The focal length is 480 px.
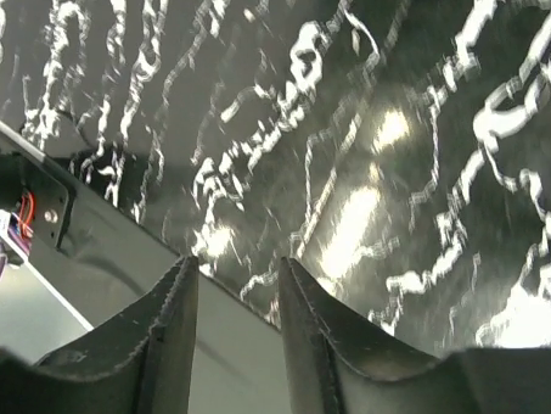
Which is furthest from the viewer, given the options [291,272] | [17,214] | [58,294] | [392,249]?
[17,214]

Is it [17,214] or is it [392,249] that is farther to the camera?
[17,214]

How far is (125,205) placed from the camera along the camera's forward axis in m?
0.431

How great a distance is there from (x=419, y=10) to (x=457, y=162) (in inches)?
3.65

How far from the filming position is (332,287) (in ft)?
1.050

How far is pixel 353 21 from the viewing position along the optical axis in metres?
0.307

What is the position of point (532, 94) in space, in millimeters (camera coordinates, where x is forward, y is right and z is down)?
(255, 133, -58)

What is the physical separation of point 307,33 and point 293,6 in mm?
23

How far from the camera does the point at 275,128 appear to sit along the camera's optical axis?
13.41 inches

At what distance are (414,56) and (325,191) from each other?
0.325ft

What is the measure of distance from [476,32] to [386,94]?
0.191 feet

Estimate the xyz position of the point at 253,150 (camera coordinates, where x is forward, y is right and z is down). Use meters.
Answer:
(0.351, -0.017, -0.042)

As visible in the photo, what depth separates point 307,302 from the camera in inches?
4.06

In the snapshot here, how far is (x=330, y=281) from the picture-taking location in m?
0.320

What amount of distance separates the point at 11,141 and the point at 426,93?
0.471 metres

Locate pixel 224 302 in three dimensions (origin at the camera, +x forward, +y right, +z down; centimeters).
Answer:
(36.9, -4.0, 7.4)

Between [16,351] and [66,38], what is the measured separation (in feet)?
1.188

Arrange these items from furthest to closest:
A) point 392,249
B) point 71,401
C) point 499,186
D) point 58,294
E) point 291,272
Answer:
point 58,294, point 392,249, point 499,186, point 291,272, point 71,401

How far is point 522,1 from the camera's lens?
0.256 m

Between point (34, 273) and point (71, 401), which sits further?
point (34, 273)

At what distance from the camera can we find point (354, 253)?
31.1 cm

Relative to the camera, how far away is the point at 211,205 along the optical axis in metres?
0.375

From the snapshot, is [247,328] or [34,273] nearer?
[247,328]
